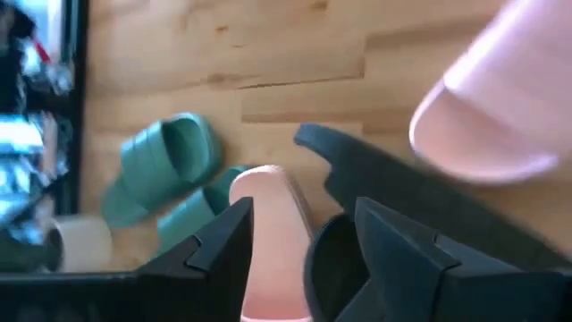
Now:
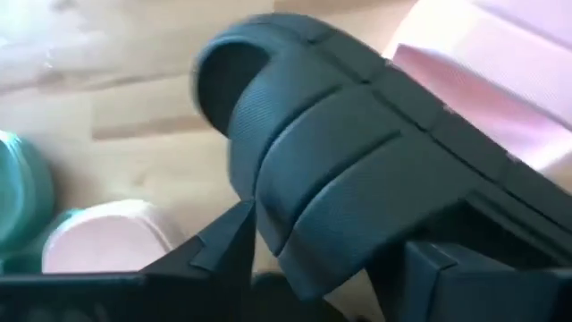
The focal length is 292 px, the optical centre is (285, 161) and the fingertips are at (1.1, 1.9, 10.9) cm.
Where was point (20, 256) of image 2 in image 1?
[207, 187]
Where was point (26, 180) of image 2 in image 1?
[208, 146]
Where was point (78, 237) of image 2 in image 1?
[245, 183]
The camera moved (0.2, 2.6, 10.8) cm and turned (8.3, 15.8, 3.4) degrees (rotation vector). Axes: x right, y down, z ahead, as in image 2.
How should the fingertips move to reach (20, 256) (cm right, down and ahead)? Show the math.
Match in image 1: (207, 187)
Lens distortion: small
Corrected for the turn = (207, 187) rotated by (-8.3, -15.8, -3.4) degrees = (111, 245)
Parallax in x = 111 - 20 = 91 px
Pixels from centre = 111 - 285 = -174 px
Depth = (focal length · move right - pixels from centre · move ahead) / parallax = (292 · 0.2 - (-174) · 10.8) / 91 = (58.4 - (-1879.2)) / 91 = 1937.6 / 91 = 21.3 cm
Right of the camera ≈ -19.6 cm
Down from the camera ≈ 7.0 cm
Offset = (right, down, depth) - fingertips = (-19.6, 7.0, 21.3) - (1.1, 1.9, 10.9) = (-20.7, 5.1, 10.4) cm
Is that point where the fingertips would close? no
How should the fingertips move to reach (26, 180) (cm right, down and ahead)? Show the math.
Match in image 1: (208, 146)
Lens distortion: small
Corrected for the turn = (208, 146) rotated by (-8.3, -15.8, -3.4) degrees = (112, 197)
Parallax in x = 112 - 26 = 86 px
Pixels from centre = 112 - 285 = -173 px
Depth = (focal length · move right - pixels from centre · move ahead) / parallax = (292 · 0.2 - (-173) · 10.8) / 86 = (58.4 - (-1868.4)) / 86 = 1926.8 / 86 = 22.4 cm
Right of the camera ≈ -20.2 cm
Down from the camera ≈ 1.5 cm
Offset = (right, down, depth) - fingertips = (-20.2, 1.5, 22.4) - (1.1, 1.9, 10.9) = (-21.3, -0.4, 11.5) cm
Is that point where the fingertips would close? no
